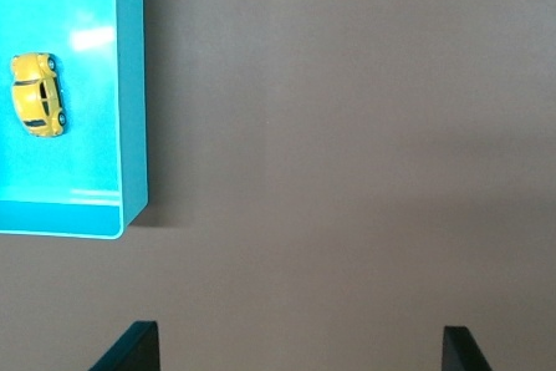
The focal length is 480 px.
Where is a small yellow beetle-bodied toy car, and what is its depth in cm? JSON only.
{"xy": [36, 91], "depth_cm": 58.6}
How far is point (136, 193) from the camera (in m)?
0.600
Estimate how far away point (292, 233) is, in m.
0.657
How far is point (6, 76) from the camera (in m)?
0.620
